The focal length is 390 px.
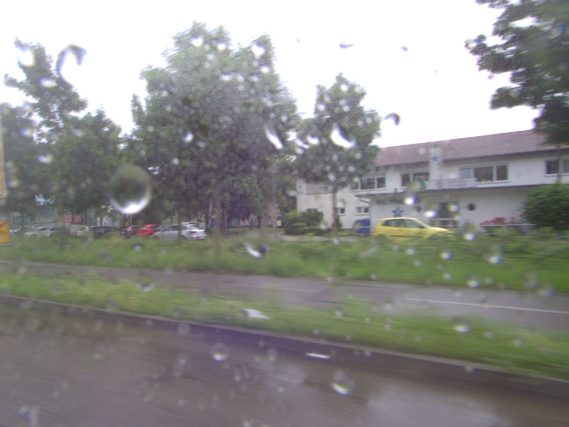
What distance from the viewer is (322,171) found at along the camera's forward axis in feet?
65.6

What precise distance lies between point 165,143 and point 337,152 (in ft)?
32.9

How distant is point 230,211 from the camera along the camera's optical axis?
4313 centimetres

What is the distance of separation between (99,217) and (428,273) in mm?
60644

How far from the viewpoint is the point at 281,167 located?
748 inches

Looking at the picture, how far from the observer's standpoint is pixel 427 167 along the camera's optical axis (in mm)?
37396

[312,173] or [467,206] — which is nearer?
[312,173]

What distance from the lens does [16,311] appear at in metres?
7.91

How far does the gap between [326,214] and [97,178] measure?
2872 centimetres

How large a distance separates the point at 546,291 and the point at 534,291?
0.18 metres

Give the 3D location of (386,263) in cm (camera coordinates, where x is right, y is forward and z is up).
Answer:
(233, 921, -111)

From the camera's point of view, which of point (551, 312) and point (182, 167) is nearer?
point (551, 312)

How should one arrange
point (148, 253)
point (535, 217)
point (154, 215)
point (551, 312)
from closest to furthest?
point (551, 312), point (148, 253), point (535, 217), point (154, 215)

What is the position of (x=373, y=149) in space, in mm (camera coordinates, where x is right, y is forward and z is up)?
(3788, 17192, 2624)

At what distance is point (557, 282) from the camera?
25.2ft

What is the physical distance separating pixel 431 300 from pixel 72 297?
21.6 feet

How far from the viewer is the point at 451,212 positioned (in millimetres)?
27758

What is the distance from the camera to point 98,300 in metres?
6.72

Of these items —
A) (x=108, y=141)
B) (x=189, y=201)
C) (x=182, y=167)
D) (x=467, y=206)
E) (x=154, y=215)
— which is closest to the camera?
(x=108, y=141)

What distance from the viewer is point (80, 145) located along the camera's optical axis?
14492 millimetres

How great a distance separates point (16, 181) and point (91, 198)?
1349cm

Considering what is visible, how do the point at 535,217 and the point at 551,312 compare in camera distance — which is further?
the point at 535,217

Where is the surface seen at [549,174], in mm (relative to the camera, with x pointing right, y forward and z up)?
(22861, 36224, 3226)
